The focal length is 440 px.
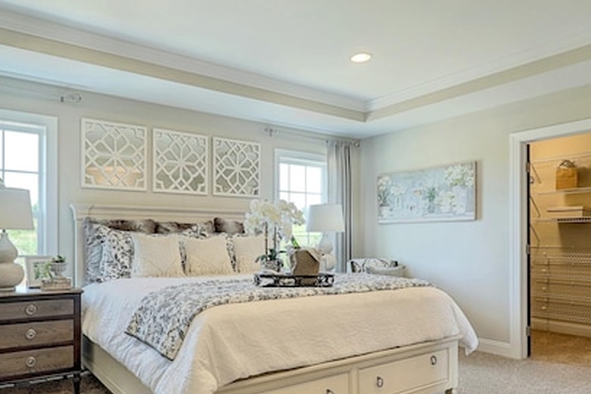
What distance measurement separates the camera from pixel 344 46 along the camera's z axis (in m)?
3.67

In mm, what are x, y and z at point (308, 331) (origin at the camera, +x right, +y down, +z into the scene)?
(60, 687, 2222)

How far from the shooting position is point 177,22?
10.2 feet

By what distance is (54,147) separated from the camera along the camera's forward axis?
3.55m

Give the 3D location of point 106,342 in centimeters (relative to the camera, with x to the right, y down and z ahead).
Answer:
(-120, 92, 259)

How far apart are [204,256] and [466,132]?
3061 millimetres

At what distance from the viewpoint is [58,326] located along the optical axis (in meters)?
2.81

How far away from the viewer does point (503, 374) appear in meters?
3.78

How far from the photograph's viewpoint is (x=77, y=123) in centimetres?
370

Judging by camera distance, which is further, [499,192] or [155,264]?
[499,192]

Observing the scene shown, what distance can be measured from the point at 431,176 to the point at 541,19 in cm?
205

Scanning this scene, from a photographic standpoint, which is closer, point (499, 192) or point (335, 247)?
point (499, 192)

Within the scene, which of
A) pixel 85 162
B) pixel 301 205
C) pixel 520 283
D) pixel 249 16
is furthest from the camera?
pixel 301 205

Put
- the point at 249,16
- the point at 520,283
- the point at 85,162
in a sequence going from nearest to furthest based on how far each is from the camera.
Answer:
1. the point at 249,16
2. the point at 85,162
3. the point at 520,283

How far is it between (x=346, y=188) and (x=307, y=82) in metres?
1.66

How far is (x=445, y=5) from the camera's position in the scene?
3101mm

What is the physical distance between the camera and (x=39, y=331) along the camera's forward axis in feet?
8.95

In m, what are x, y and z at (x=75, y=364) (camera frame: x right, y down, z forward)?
(-1.55, 1.18, 2.84)

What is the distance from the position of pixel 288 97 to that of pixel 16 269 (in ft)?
9.43

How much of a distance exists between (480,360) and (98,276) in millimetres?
3508

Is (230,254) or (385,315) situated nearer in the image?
(385,315)

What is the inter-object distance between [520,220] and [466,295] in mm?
918

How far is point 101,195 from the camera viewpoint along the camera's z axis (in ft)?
12.4
